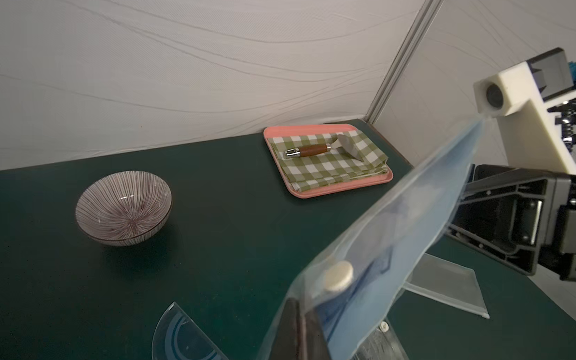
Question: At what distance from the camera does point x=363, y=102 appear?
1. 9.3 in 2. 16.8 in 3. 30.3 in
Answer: 3.

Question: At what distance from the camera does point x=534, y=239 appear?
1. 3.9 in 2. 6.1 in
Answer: 2.

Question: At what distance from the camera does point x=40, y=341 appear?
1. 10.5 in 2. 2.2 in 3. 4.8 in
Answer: 1.

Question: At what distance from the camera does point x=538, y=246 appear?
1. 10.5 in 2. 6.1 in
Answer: 2.

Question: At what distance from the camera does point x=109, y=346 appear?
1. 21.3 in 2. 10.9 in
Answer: 2.

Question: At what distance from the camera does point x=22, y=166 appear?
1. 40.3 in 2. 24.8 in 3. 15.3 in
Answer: 3.

